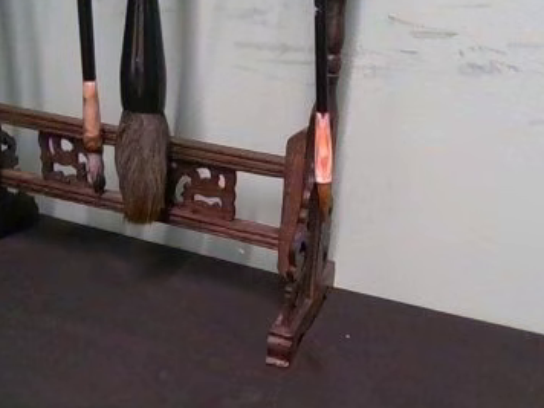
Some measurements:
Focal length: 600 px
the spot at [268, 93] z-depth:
39.4 cm
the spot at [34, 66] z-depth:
46.3 cm
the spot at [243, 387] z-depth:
31.9 cm
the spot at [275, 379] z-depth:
32.5 cm
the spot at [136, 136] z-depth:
34.0 cm
